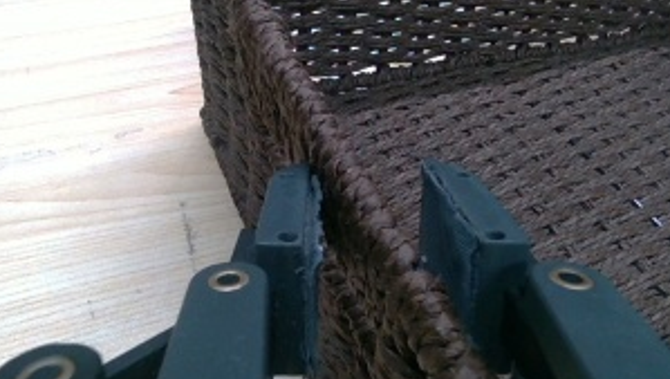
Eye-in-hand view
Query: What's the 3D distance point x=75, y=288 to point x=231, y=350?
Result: ~0.170 m.
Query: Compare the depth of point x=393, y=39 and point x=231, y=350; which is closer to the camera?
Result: Point x=231, y=350.
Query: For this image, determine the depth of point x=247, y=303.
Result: ~0.065 m.
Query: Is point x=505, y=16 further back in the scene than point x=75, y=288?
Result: Yes.
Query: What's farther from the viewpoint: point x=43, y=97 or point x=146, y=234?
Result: Point x=43, y=97.
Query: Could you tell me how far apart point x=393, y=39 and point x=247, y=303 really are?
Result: ~0.220 m.
